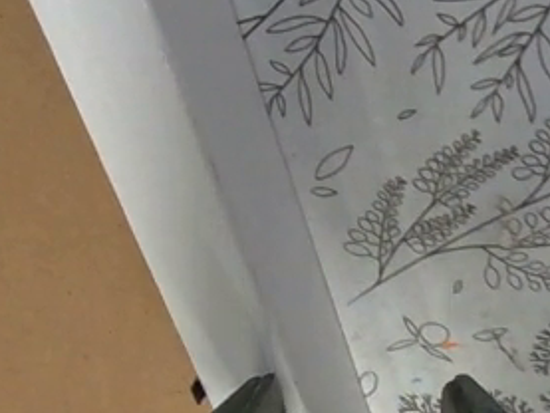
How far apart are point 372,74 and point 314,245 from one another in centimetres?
3.5

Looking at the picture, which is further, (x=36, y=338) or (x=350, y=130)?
(x=36, y=338)

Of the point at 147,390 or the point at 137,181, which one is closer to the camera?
the point at 137,181

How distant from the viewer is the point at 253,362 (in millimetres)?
162

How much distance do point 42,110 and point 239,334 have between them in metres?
0.052

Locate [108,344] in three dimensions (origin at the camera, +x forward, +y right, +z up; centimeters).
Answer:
(17.0, -3.2, -2.7)

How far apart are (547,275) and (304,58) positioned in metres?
0.057

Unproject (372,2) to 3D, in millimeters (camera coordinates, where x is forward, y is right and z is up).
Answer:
(137, 16, 31)

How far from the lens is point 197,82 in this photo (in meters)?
0.147

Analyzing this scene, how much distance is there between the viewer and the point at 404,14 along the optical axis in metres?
0.136

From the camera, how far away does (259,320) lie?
159mm

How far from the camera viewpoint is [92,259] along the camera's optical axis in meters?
0.162

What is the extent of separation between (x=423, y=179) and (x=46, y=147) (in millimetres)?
65

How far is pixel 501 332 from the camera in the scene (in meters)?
0.159

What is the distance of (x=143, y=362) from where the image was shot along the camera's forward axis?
17.0 cm

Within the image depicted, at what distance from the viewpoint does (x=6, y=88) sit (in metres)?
0.151

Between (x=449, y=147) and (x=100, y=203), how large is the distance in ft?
0.203

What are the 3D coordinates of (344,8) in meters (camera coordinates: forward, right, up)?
(0.138, 0.011, 0.031)

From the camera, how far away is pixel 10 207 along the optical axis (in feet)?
0.528

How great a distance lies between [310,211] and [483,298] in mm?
36
